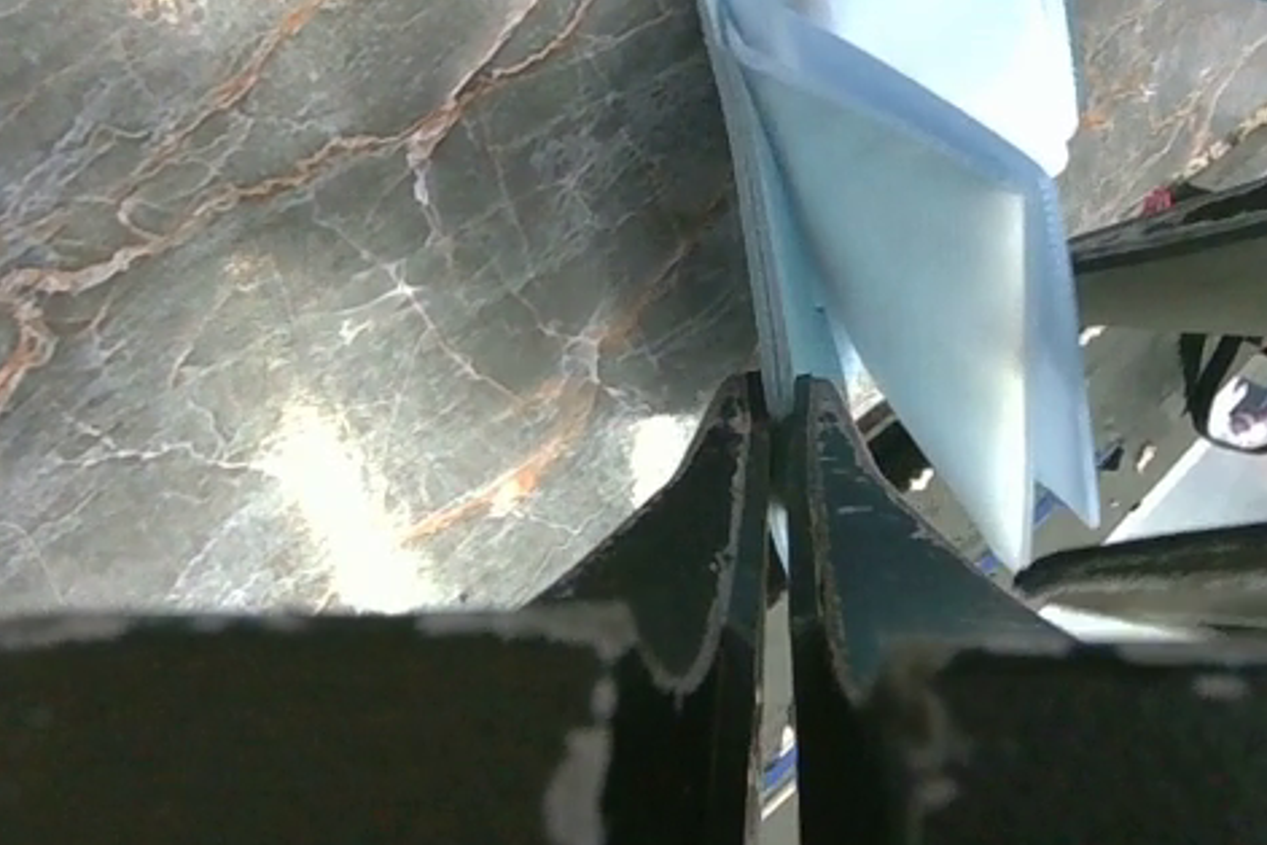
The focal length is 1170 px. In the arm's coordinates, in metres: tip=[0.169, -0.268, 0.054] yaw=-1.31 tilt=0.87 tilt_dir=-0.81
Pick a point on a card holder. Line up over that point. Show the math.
Card holder: pixel (883, 9)
Spot straight below the gripper: (554, 269)
Gap right in the picture ~ 0.064 m
Gap up in the picture ~ 0.028 m
Picture right, in the arm's axes = (cos(yaw), sin(yaw)) = (cos(-1.31), sin(-1.31)) = (0.258, -0.966)
Picture up, in the arm's axes = (-sin(yaw), cos(yaw)) = (0.966, 0.258)
Move = gap right * picture right + gap up * picture up = 0.064 * (0.258, -0.966) + 0.028 * (0.966, 0.258) = (0.044, -0.055) m
New position = tip + move = (0.169, -0.268) + (0.044, -0.055) = (0.213, -0.323) m
Distance to move = sqrt(0.044**2 + (-0.055)**2) = 0.070 m
Already lined up (within 0.02 m)? 0.070 >= 0.02, so no
